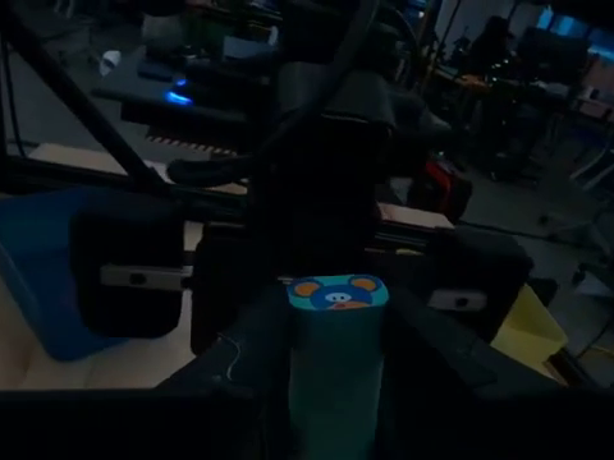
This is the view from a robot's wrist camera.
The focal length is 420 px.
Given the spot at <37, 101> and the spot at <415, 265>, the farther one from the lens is the spot at <37, 101>.
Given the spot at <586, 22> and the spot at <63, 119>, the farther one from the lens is the spot at <586, 22>.
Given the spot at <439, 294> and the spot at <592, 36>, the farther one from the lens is the spot at <592, 36>.
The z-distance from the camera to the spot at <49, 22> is 4.38 metres.
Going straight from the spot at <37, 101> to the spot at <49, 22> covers 2.15 metres.
